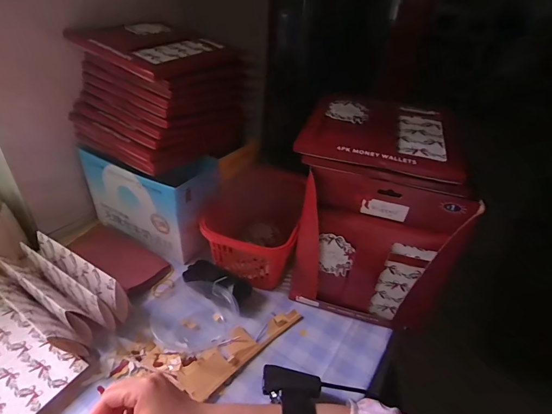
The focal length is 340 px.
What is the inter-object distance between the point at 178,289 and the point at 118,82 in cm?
34.1

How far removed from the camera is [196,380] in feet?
1.418

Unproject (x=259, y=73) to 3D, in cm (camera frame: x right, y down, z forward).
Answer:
(-5.3, -44.4, 113.3)

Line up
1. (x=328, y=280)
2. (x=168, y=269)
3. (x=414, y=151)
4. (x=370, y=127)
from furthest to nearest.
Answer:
(x=168, y=269), (x=328, y=280), (x=370, y=127), (x=414, y=151)

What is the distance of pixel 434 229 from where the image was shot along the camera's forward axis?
416 mm

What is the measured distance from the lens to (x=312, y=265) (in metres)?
0.498

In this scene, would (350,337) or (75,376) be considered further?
(350,337)

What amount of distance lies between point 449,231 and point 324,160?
6.74 inches

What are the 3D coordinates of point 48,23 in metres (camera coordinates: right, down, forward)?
(-0.385, -0.310, 0.577)

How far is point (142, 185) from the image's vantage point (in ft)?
1.757

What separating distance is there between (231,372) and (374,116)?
1.301 ft

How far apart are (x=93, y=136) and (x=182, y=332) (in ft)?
1.122

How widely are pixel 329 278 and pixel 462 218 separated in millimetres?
196

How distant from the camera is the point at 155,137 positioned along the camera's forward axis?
0.492 meters

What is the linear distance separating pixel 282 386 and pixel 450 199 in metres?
0.294

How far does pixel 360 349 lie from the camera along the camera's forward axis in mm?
496

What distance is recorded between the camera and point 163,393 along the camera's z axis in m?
0.335

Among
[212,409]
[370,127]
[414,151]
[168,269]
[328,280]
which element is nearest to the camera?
[212,409]

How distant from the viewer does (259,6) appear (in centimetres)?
110.2

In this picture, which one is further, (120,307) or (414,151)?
(120,307)

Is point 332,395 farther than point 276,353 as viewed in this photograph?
No

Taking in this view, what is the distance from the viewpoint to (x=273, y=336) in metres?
0.492

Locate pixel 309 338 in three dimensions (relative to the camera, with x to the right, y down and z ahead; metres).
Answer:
(0.050, 0.193, 0.504)
